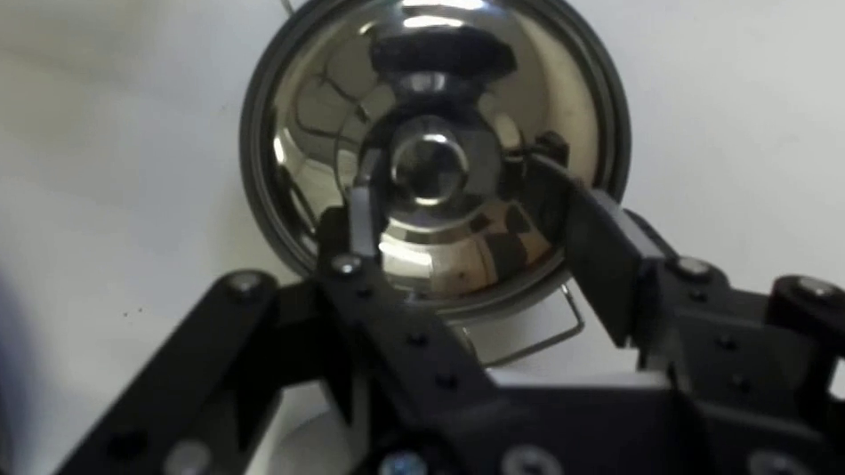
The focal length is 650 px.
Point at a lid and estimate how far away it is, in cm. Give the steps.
Position in the image: (437, 64)
Edge pixels: (255, 74), (621, 189)
Apparent size = sqrt((621 - 255)**2 + (189 - 74)**2) = 384 px
True size ~ 10.6 cm
Depth = focal length * true size / apparent size = 650 * 10.6 / 384 = 17.9 cm
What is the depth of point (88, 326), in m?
0.237
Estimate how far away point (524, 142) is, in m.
0.181
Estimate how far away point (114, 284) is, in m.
0.231
